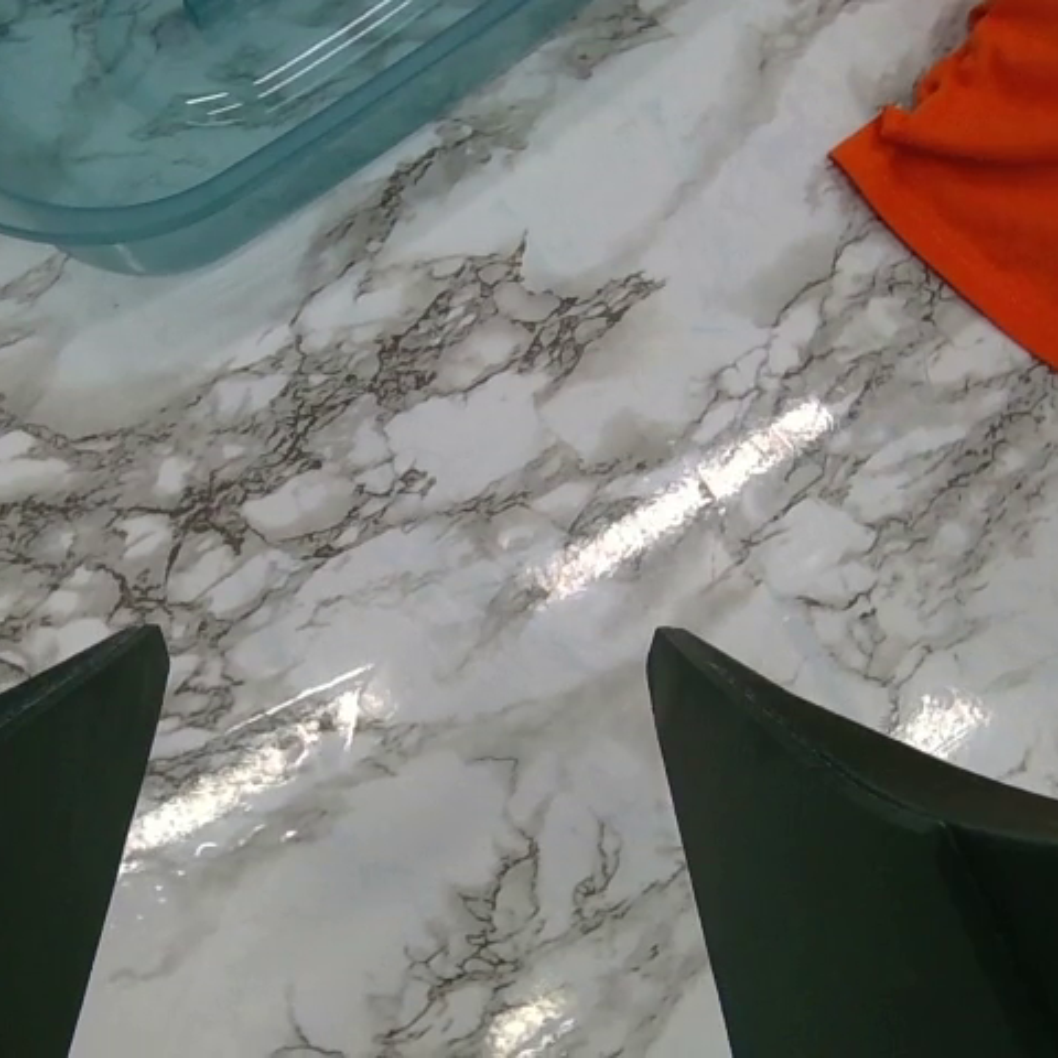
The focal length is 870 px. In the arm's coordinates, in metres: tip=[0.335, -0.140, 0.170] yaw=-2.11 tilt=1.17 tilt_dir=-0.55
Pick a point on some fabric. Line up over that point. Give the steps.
Fabric: at (1006, 177)
Going straight down, the gripper lands at: (413, 722)
Error right in the picture ~ 0.231 m
Error up in the picture ~ 0.207 m
Picture right, in the arm's axes = (cos(yaw), sin(yaw)) = (cos(-2.11), sin(-2.11)) = (-0.513, -0.858)
Picture up, in the arm's axes = (-sin(yaw), cos(yaw)) = (0.858, -0.513)
Move = error right * picture right + error up * picture up = 0.231 * (-0.513, -0.858) + 0.207 * (0.858, -0.513) = (0.059, -0.304) m
New position = tip + move = (0.335, -0.140) + (0.059, -0.304) = (0.394, -0.444) m
Length of the move = sqrt(0.059**2 + (-0.304)**2) = 0.310 m
Already lined up (within 0.02 m)? 0.310 >= 0.02, so no
